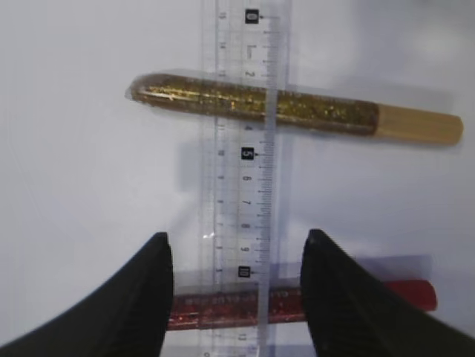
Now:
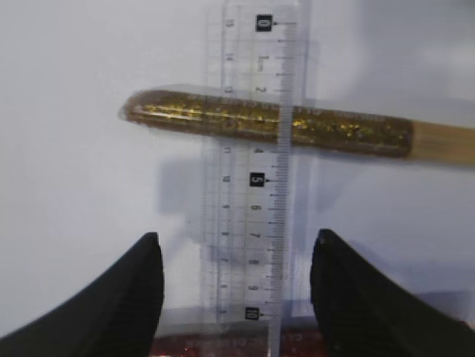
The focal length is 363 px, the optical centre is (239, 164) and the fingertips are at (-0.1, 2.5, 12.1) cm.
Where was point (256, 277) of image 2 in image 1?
[247, 239]
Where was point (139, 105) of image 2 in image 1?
[144, 87]
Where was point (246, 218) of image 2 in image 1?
[238, 188]
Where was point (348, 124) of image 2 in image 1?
[324, 106]
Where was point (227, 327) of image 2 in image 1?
[223, 284]
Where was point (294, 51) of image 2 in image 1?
[278, 41]
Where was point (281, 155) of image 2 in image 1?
[268, 132]
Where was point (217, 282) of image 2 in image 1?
[213, 244]
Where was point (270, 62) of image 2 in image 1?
[257, 50]
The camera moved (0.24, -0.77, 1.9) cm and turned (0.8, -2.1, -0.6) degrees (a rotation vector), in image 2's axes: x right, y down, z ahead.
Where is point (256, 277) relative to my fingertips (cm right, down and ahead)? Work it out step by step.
In image 1: (247, 239)
Lens distortion: small
Without the rotation = (247, 239) rotated by (-0.8, 2.1, 0.6) degrees = (260, 245)
Parallax in y = 245 − 277 = -32 px
Pixels from centre = 245 − 164 = 81 px
Depth = (focal length × move down − pixels from centre × move ahead) / parallax = (363 × (-0.77) − 81 × 1.9) / (-32) = (-279.51 − 153.9) / (-32) = -433.41 / (-32) = 13.5 cm
Right of the camera = (x − centre x) × depth / focal length = (256 − 239) × 13.5 / 363 = 0.6 cm
Down from the camera = (y − centre y) × depth / focal length = (277 − 164) × 13.5 / 363 = 4.2 cm
Offset = (right, down, depth) − fingertips = (0.6, 4.2, 13.5) − (-0.1, 2.5, 12.1) = (0.7, 1.7, 1.4) cm
Between the fingers? no
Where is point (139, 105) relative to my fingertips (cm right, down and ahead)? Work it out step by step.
In image 1: (144, 87)
Lens distortion: small
Without the rotation = (144, 87) rotated by (-0.8, 2.1, 0.6) degrees = (159, 92)
Parallax in x = 159 − 139 = 20 px
Pixels from centre = 159 − 239 = -80 px
Depth = (focal length × move right − pixels from centre × move ahead) / parallax = (363 × 0.24 − (-80) × 1.9) / 20 = (87.12 − (-152)) / 20 = 239.12 / 20 = 12.0 cm
Right of the camera = (x − centre x) × depth / focal length = (139 − 239) × 12.0 / 363 = -3.3 cm
Down from the camera = (y − centre y) × depth / focal length = (105 − 164) × 12.0 / 363 = -2.0 cm
Offset = (right, down, depth) − fingertips = (-3.3, -2.0, 12.0) − (-0.1, 2.5, 12.1) = (-3.2, -4.5, -0.1) cm
Between the fingers? no
